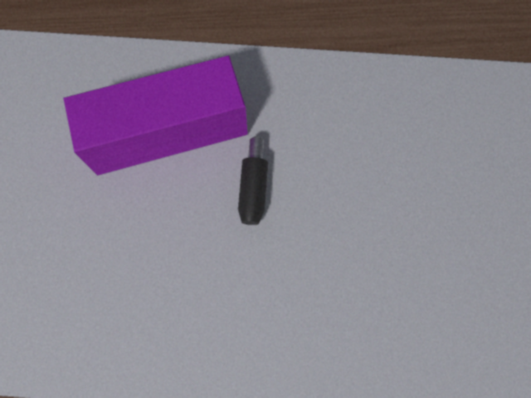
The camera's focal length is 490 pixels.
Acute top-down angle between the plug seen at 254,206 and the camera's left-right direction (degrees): 86
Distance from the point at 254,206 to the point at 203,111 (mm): 55
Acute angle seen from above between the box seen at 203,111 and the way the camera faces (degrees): 72
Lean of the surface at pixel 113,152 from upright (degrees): 0
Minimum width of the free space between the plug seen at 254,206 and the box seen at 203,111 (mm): 5
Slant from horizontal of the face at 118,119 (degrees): 0
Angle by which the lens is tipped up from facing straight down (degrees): 16
